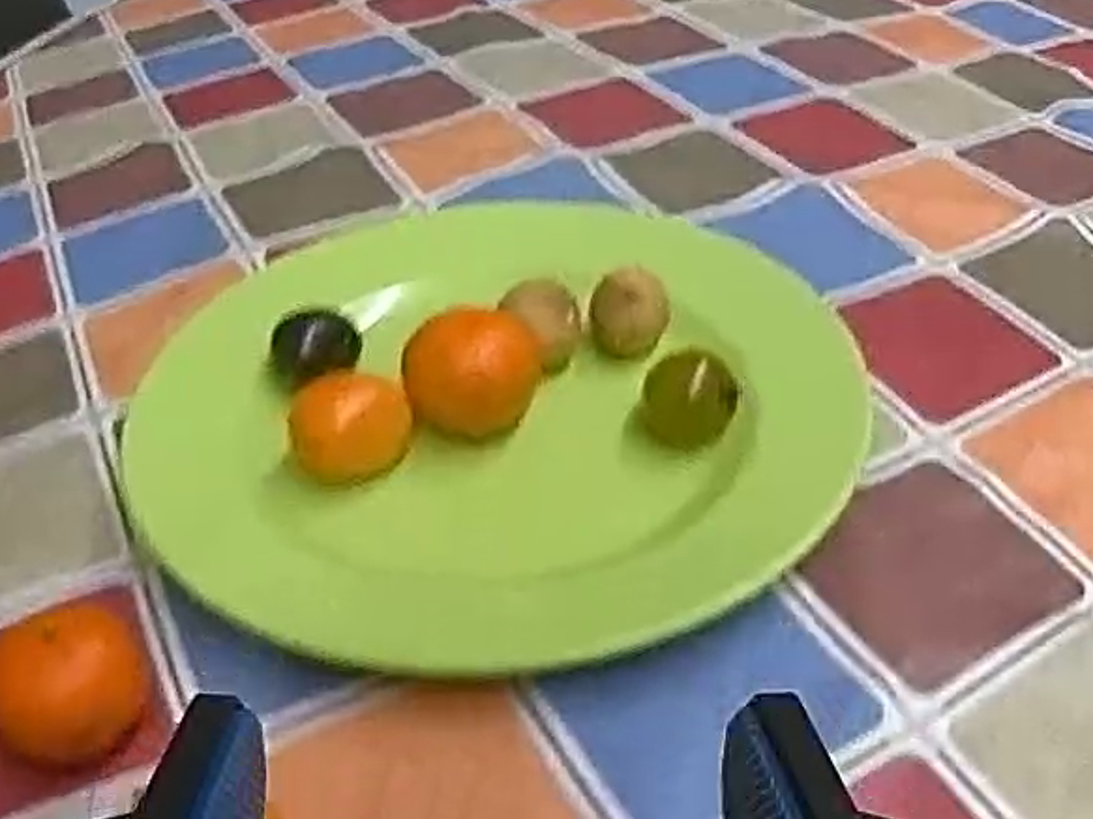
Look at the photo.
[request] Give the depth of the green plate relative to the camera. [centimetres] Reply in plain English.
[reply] The camera is separated from the green plate by 30.4 cm.
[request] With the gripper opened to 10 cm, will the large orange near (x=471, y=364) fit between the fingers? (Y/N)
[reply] Y
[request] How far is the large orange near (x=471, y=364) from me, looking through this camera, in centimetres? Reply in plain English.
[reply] In camera coordinates, the large orange near (x=471, y=364) has a depth of 32.3 cm.
